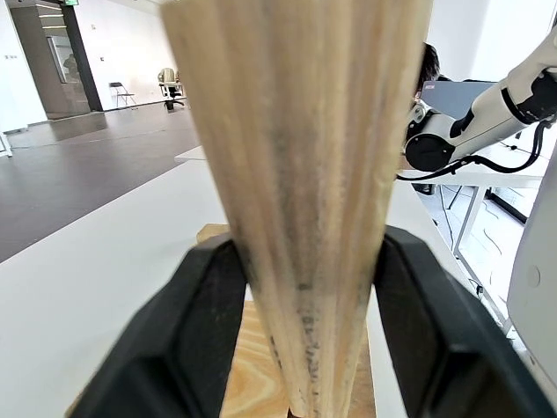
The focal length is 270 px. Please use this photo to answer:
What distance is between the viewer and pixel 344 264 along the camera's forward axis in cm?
7.1

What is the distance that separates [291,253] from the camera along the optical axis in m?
0.070

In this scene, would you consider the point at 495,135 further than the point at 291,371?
Yes

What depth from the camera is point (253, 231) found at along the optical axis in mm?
70

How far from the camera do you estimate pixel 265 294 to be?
3.27 inches

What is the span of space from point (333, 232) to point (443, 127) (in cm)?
42.5

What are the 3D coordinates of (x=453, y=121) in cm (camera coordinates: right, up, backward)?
(26.8, 13.5, -40.0)

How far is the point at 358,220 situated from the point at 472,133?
40.8 cm

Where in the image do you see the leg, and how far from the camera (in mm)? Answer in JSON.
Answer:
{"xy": [297, 173], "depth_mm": 59}

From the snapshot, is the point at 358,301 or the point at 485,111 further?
the point at 485,111

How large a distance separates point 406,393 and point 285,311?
1.51 inches

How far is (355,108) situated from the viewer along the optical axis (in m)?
0.054

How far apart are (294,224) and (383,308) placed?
4.0cm

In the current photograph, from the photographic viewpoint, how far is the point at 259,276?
3.16 inches

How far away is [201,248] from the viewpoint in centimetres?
7.5

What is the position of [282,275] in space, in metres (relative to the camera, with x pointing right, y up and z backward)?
(0.001, -0.019, -0.075)

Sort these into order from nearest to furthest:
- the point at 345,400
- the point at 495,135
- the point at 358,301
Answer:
the point at 358,301 < the point at 345,400 < the point at 495,135

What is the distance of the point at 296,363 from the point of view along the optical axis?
93mm
